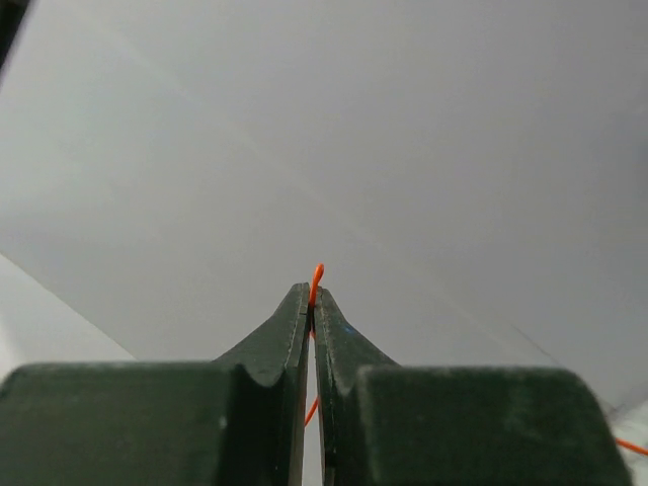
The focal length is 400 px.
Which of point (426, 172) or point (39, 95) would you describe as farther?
point (39, 95)

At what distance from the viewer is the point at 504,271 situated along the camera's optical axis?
52.1 centimetres

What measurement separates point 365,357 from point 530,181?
493mm

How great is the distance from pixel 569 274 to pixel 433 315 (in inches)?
7.03

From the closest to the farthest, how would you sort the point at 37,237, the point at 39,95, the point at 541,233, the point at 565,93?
the point at 565,93, the point at 541,233, the point at 39,95, the point at 37,237

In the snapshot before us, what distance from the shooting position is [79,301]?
64.9 cm

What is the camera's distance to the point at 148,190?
1.916 ft

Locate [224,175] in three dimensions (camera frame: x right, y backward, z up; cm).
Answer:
(-12.9, -55.9, 10.0)

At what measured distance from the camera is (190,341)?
630 mm

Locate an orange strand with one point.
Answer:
(316, 271)

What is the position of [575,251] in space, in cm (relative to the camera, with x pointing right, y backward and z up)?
(32.9, -49.8, -0.6)

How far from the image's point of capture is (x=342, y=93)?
0.510 meters

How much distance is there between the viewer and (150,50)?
533mm

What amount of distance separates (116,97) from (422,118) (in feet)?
1.392

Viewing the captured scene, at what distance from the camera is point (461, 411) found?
0.032 meters

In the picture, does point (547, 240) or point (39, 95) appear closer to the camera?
point (547, 240)

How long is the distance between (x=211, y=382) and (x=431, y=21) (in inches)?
21.32

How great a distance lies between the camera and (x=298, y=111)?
524 millimetres
